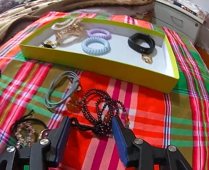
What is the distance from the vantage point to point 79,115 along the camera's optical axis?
129 millimetres

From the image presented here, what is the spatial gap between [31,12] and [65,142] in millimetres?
759

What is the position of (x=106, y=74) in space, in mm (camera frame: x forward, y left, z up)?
(167, -3, 15)

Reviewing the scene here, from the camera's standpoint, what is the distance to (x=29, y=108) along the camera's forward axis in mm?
127

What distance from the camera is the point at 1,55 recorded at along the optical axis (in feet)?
0.659

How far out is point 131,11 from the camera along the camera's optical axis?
656 millimetres

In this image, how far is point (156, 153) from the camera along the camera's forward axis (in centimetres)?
6.9

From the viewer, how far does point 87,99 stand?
0.144 metres

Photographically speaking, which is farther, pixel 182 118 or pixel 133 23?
pixel 133 23

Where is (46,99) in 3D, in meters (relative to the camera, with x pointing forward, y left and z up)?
(0.134, 0.073, -0.018)

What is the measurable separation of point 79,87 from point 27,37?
6.53 inches

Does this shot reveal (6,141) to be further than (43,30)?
No

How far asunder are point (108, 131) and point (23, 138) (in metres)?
0.097

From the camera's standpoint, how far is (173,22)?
0.660m

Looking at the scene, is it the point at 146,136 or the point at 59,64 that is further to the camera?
the point at 59,64

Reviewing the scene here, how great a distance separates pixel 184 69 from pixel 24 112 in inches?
11.37

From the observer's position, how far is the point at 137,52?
8.45 inches
